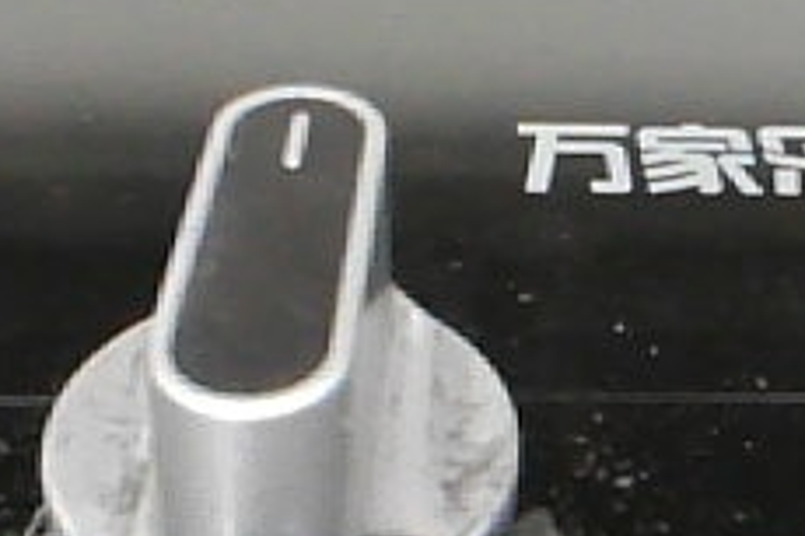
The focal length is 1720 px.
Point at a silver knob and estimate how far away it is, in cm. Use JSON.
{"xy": [288, 415], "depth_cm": 12.8}
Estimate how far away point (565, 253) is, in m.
0.21
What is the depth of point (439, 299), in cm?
20.5
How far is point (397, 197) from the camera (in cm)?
22.2
